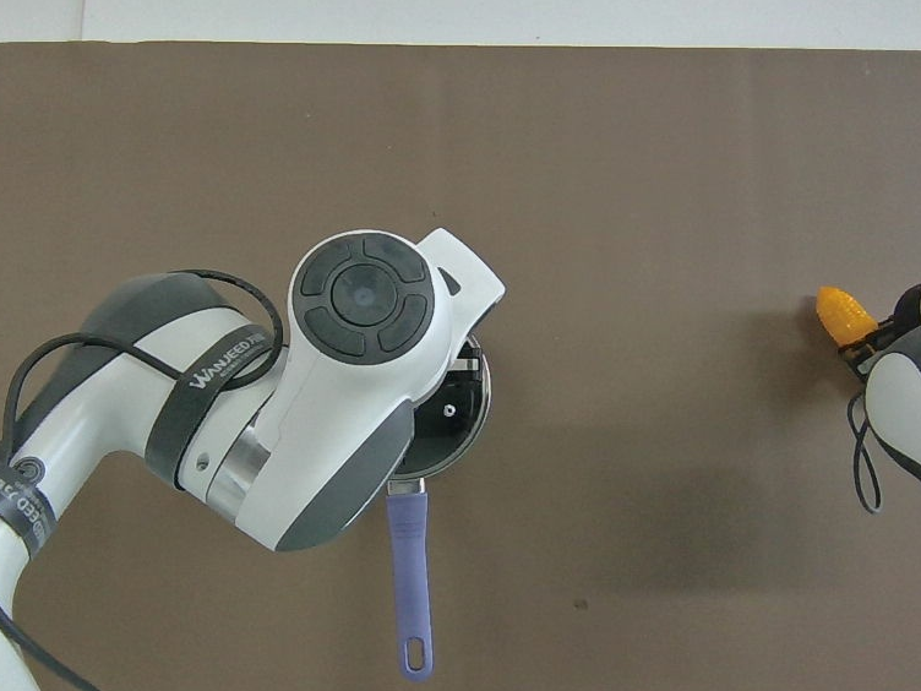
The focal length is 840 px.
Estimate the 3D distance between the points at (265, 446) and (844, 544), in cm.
67.8
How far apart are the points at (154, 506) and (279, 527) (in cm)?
47.1
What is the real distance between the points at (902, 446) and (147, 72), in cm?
81.8
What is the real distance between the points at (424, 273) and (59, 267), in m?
0.611
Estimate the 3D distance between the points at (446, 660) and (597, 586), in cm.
17.0
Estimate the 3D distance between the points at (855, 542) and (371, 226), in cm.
59.8
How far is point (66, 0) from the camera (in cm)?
93.7
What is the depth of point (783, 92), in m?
0.929
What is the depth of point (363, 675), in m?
0.839
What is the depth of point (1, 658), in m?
0.364
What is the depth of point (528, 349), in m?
0.886
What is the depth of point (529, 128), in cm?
92.5
